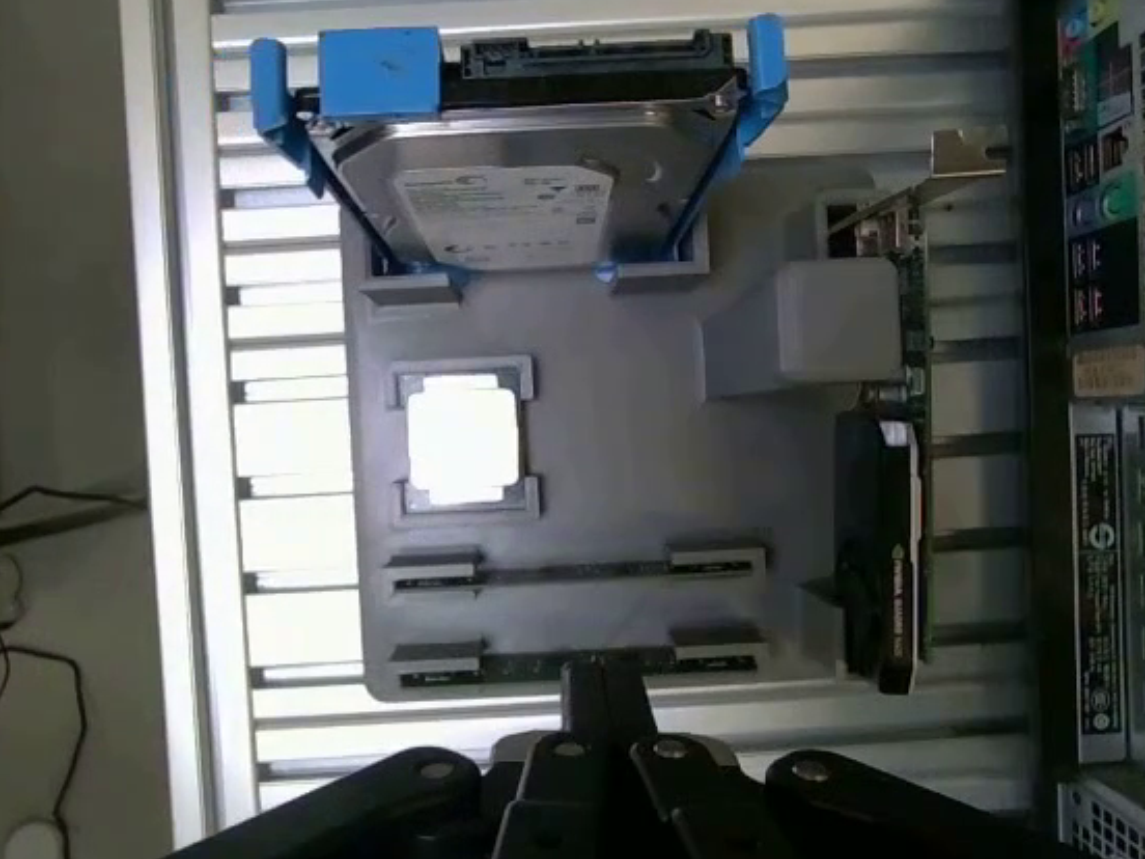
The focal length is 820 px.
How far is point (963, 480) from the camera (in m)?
0.338
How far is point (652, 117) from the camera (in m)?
0.185
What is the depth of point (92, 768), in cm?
122.9
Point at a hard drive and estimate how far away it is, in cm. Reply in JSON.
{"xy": [515, 156], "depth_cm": 20.2}
